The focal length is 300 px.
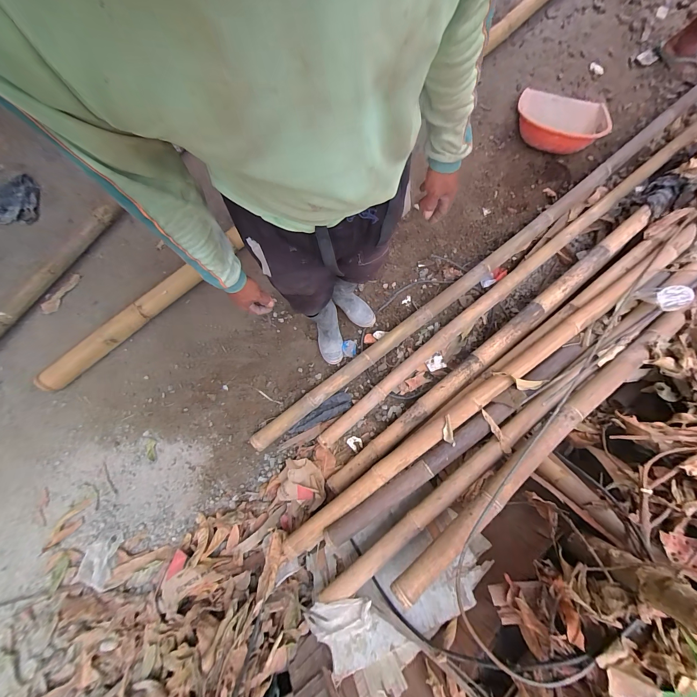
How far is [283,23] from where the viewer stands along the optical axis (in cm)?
18.4

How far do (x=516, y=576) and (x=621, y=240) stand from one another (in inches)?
50.66

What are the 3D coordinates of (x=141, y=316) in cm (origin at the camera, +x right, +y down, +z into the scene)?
(-89.0, -13.7, 128.5)

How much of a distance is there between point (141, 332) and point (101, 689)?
1256 mm

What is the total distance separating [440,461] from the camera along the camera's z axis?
978mm

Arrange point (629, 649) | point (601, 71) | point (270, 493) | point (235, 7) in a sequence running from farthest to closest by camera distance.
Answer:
point (601, 71) → point (270, 493) → point (629, 649) → point (235, 7)

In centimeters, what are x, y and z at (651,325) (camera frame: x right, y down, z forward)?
(103.5, -8.0, 102.1)

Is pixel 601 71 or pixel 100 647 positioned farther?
pixel 601 71

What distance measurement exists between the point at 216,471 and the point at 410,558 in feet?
2.61

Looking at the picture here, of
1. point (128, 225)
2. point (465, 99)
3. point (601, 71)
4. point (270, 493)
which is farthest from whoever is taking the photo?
point (601, 71)

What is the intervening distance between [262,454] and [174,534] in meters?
0.43

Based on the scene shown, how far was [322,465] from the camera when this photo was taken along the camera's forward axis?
1.21 metres

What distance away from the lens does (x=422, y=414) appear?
1.13 meters

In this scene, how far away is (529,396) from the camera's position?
39.69 inches

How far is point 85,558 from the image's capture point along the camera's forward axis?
1.11 meters

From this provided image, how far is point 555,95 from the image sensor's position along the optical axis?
5.183 feet

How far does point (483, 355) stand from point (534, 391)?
212mm

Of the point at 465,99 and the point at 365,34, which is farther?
the point at 465,99

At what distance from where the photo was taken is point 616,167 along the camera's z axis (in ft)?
4.95

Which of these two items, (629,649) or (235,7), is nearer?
(235,7)

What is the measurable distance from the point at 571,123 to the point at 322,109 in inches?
79.23

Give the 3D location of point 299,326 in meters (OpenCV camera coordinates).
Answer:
(-0.226, -0.100, 1.375)

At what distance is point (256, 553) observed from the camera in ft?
3.56
